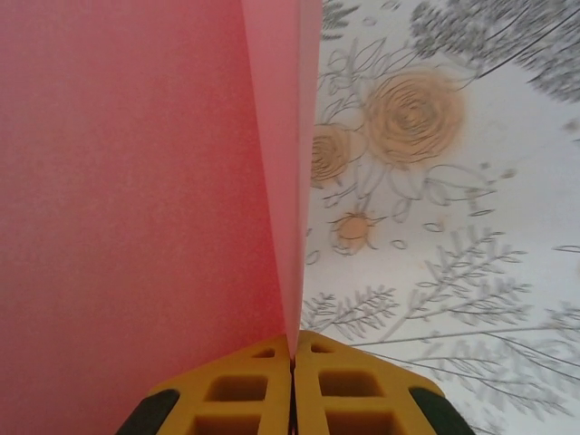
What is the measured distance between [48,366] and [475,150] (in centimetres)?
17.2

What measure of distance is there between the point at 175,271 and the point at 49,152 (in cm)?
5.5

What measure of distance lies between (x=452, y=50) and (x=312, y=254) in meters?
0.10

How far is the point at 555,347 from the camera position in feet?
0.44

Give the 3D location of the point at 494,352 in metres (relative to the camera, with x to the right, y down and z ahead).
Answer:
(0.084, 0.054, 0.142)

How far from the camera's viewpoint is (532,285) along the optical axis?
13.6cm

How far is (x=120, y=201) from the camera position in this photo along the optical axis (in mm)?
113

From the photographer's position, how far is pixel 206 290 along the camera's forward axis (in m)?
0.11

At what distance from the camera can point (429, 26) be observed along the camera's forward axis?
0.482 feet

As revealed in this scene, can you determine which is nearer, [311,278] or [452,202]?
[452,202]

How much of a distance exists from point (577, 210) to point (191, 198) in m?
0.14

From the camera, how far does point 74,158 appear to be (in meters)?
0.11

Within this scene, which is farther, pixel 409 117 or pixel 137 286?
pixel 409 117

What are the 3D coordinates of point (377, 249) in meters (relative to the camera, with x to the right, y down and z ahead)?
(0.040, 0.014, 0.158)

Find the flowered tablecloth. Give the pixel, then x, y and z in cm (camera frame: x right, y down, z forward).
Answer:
(471, 227), at (7.5, 0.4, 14.4)

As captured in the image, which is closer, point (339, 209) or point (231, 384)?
point (231, 384)

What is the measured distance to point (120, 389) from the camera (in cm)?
11.4

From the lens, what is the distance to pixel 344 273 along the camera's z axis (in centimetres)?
16.4
